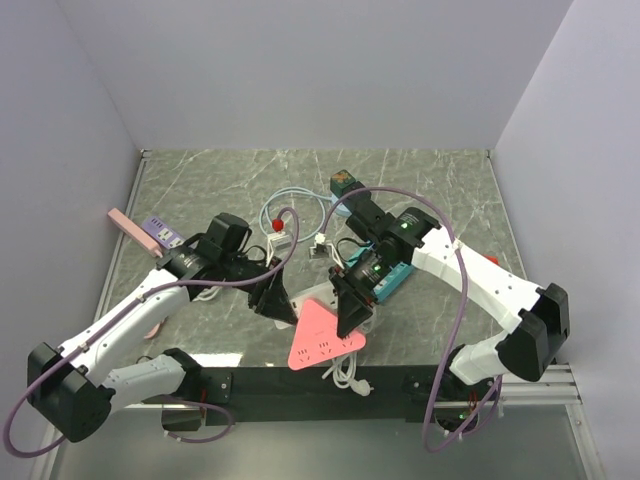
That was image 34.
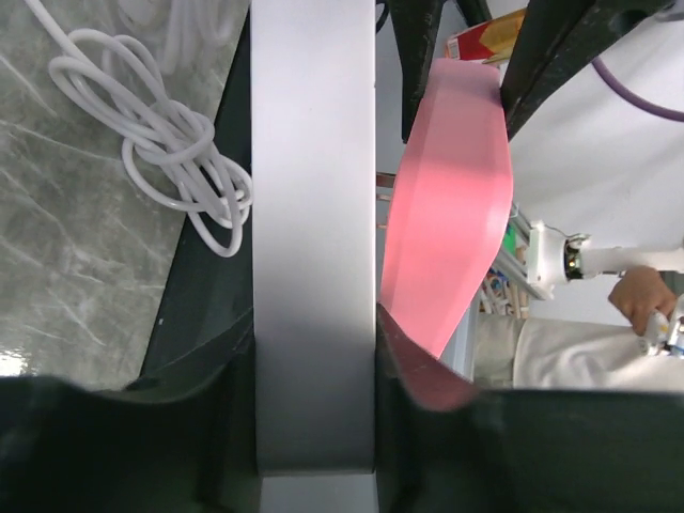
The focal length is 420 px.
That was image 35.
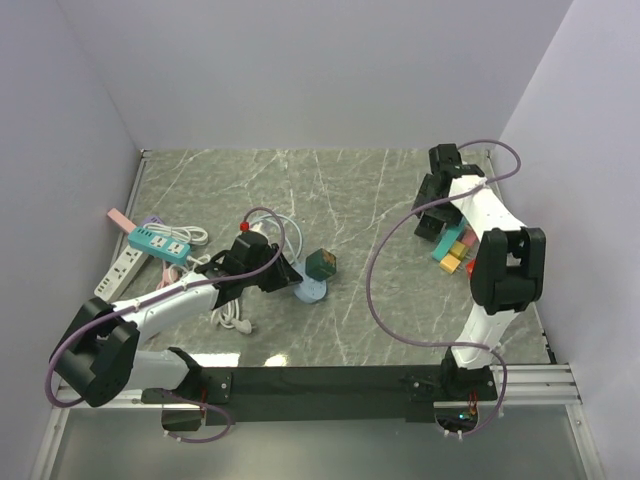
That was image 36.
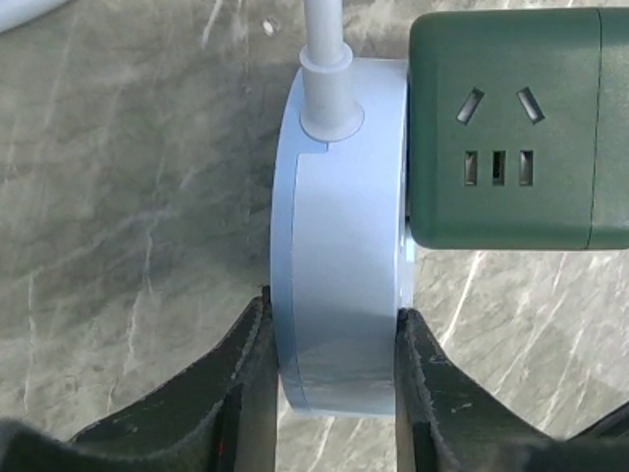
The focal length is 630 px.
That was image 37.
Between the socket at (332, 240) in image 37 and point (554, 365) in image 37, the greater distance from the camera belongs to point (554, 365) in image 37.
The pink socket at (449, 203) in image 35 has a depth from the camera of 11 centimeters.
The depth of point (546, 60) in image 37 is 13 centimeters.
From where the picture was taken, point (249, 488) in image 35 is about 10 centimeters away.
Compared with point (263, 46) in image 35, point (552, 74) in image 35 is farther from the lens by 3 centimeters.
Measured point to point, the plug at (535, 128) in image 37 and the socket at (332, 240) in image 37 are 5 centimeters apart.
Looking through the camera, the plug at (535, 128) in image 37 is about 14 centimeters away.
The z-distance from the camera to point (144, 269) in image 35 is 31 centimeters.
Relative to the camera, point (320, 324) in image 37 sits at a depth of 14 centimeters.
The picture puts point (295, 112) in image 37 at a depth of 14 centimeters.
